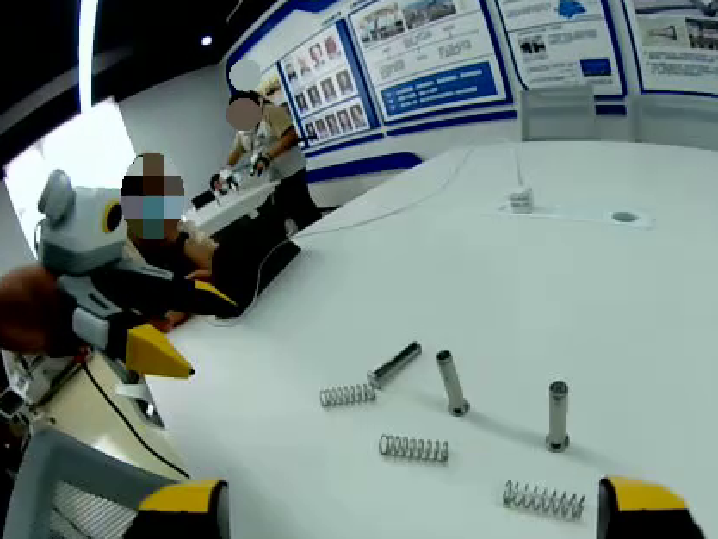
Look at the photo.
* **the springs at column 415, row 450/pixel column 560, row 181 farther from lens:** pixel column 560, row 181
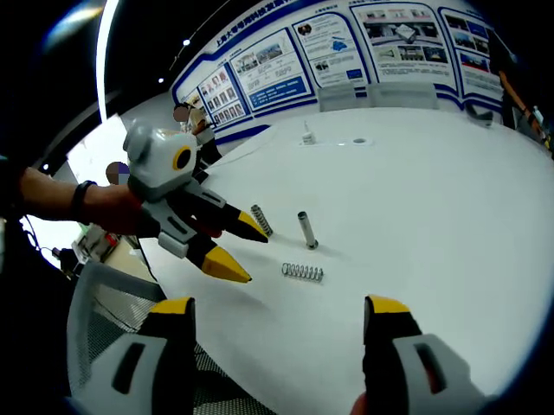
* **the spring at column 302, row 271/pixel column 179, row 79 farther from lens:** pixel column 179, row 79
